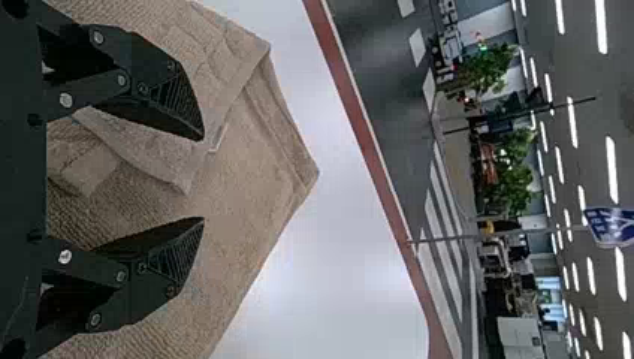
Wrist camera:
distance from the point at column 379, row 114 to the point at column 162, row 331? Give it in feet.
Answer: Roughly 11 ft
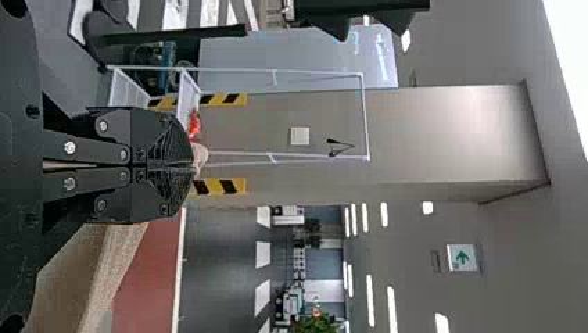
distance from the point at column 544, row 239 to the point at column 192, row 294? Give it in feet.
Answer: Roughly 10 ft
